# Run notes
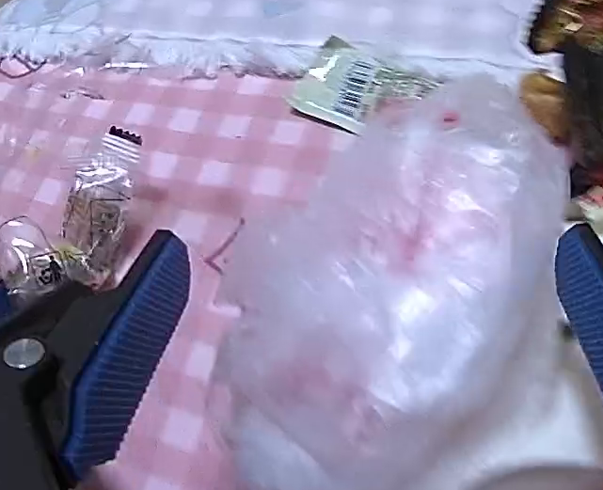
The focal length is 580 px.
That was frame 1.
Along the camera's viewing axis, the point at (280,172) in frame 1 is 22.0 cm out.
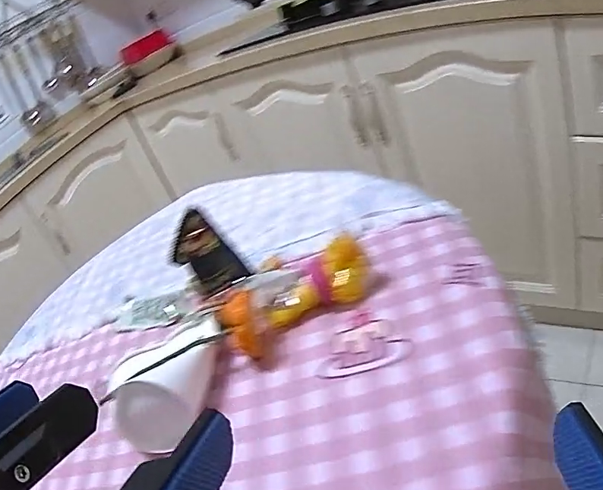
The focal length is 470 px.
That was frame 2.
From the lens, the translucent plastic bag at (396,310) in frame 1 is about 11.2 cm away.
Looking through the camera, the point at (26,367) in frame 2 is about 43.7 cm away.
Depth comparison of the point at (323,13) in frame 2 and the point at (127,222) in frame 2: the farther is the point at (127,222) in frame 2.
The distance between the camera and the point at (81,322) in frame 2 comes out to 45.0 cm.
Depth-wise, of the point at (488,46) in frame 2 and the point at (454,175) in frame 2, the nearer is the point at (488,46) in frame 2.
